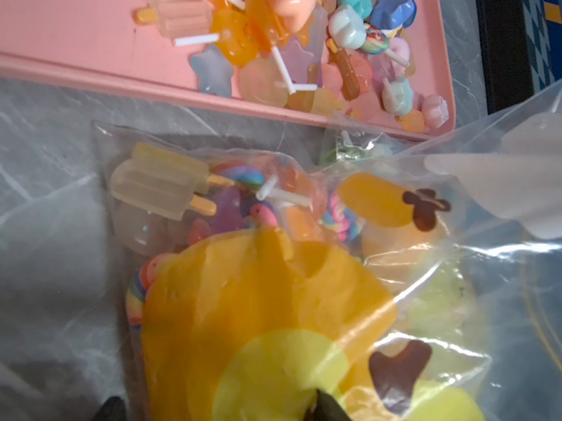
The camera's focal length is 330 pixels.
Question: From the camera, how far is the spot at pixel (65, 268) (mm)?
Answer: 89

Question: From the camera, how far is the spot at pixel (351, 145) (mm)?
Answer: 192

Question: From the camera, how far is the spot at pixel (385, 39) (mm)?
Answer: 229

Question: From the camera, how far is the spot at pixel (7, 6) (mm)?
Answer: 85

